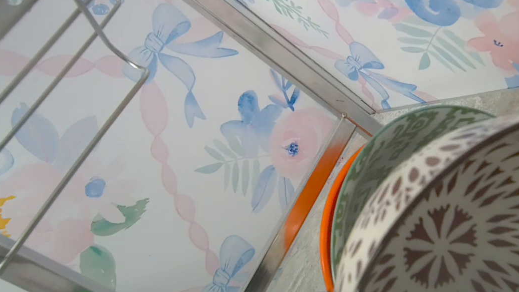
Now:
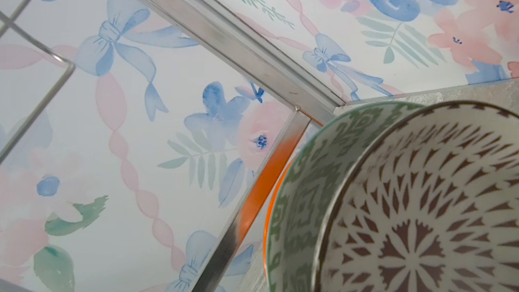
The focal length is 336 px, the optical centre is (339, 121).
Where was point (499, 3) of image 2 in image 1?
out of view
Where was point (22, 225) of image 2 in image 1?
[70, 224]
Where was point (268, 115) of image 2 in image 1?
[300, 123]
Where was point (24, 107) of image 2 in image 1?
[75, 112]
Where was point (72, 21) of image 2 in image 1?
[120, 32]
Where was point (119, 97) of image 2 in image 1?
[161, 104]
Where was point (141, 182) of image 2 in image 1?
[179, 186]
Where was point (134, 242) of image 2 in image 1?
[171, 244]
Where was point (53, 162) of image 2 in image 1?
[100, 165]
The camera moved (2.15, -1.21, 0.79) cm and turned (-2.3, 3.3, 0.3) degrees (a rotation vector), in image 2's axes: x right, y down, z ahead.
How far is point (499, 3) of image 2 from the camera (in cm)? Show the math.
Same point in image 1: out of view, so can't triangulate
Depth ≈ 26.1 cm
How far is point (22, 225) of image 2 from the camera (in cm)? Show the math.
Same point in image 1: (70, 224)
Lens distortion: small, but non-square pixels can throw off triangulation
Depth ≈ 50.1 cm
